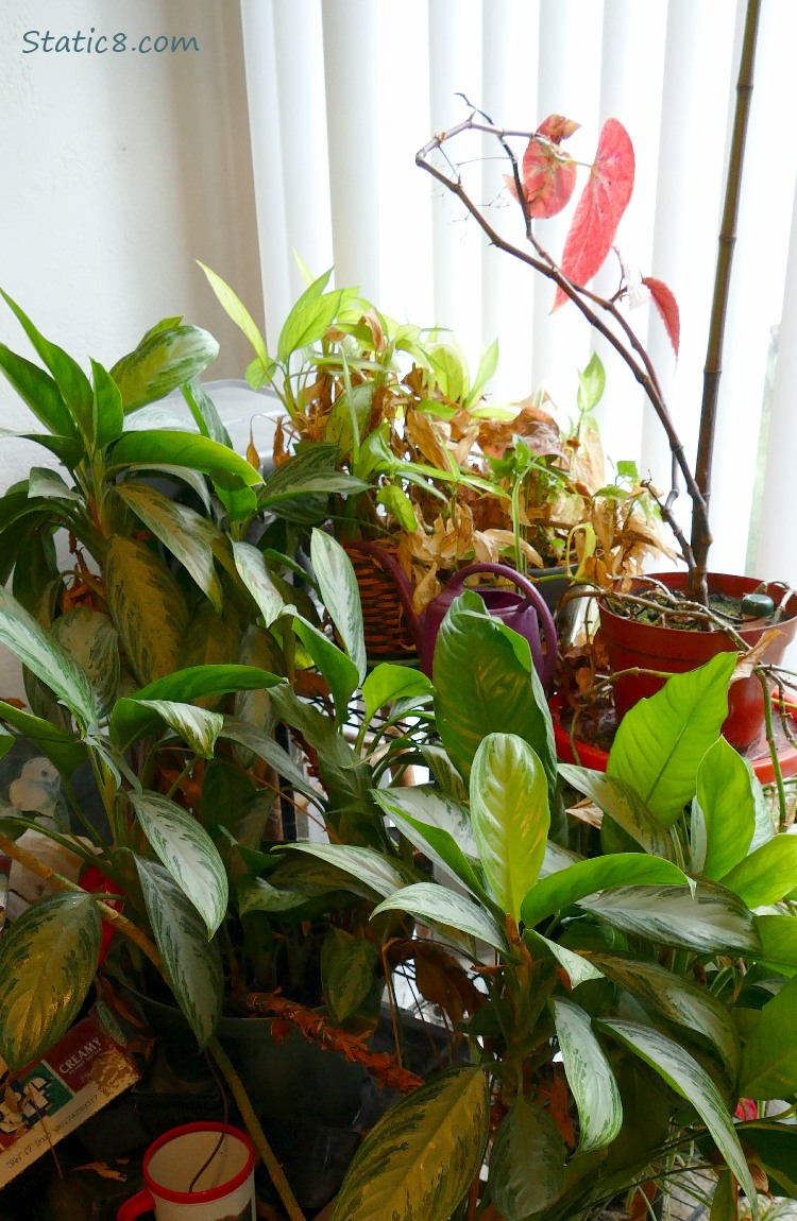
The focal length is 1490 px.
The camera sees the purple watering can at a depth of 138 centimeters.
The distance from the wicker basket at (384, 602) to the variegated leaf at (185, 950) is 46 centimeters.
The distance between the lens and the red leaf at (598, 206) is 137 centimeters.
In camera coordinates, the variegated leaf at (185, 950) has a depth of 114 centimeters.
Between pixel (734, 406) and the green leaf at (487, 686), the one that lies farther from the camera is pixel (734, 406).
